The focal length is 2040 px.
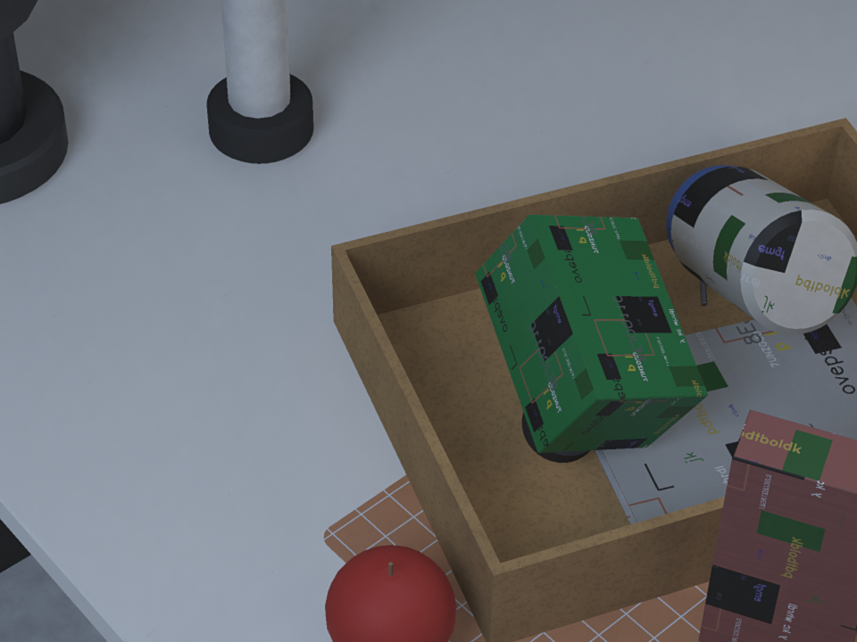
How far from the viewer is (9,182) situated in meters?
1.524

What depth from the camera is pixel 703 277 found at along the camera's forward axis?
1416 mm

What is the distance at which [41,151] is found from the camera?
1.533 m

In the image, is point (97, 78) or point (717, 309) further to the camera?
point (97, 78)

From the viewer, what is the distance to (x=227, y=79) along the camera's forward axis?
155.5cm

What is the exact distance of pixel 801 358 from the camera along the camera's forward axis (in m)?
1.414

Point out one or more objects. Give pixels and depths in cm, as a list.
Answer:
- jar (763, 248): 133.1 cm

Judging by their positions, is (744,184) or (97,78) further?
(97,78)

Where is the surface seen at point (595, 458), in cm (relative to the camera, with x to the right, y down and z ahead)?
(11.2, 9.2, 136.6)

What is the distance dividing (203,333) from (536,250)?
0.279 meters

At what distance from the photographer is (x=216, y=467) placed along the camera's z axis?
1.363 metres

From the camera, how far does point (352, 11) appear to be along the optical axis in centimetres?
171.0

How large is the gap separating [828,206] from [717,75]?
6.87 inches

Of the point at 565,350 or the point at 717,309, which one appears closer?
the point at 565,350

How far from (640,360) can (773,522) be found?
162 millimetres

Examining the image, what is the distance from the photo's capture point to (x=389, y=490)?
1349mm

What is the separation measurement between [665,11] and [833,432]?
0.488 m

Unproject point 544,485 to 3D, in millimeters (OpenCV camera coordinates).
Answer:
(77, 109, 1350)
